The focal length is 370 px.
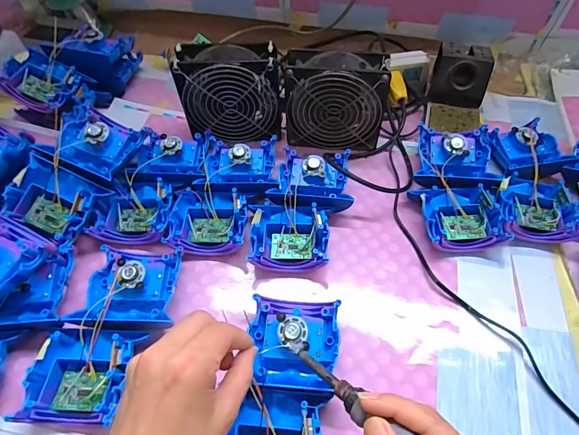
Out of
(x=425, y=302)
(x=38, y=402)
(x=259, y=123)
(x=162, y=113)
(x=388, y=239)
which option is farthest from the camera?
(x=162, y=113)

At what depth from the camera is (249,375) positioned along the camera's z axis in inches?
10.56

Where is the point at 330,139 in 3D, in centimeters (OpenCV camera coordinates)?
(5.4, -10.1, 48.7)

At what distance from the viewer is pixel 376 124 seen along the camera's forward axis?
1.506ft

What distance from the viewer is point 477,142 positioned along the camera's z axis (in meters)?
0.45

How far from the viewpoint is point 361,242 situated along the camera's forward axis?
41.9 centimetres

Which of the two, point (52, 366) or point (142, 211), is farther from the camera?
point (142, 211)

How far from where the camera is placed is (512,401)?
0.32 metres

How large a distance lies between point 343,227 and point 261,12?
41.0cm

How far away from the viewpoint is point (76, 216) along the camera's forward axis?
0.39m

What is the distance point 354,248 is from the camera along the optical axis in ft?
1.36

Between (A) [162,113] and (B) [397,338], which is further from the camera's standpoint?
(A) [162,113]

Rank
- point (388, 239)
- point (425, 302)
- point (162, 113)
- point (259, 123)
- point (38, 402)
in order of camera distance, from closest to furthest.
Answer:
point (38, 402) < point (425, 302) < point (388, 239) < point (259, 123) < point (162, 113)

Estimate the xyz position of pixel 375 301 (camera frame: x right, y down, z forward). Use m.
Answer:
(0.088, 0.086, 0.379)

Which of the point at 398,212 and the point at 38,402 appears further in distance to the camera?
the point at 398,212

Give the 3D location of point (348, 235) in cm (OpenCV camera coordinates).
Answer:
(6.8, 2.0, 42.4)

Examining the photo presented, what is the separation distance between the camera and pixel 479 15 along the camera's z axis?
22.36 inches

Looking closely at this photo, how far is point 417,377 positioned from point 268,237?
0.657 feet

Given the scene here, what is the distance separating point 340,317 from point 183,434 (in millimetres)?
191

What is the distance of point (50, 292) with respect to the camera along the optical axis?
1.214 feet

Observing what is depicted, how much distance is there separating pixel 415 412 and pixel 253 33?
592 millimetres

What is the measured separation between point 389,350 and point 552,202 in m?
0.26

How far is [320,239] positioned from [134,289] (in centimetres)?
18.6
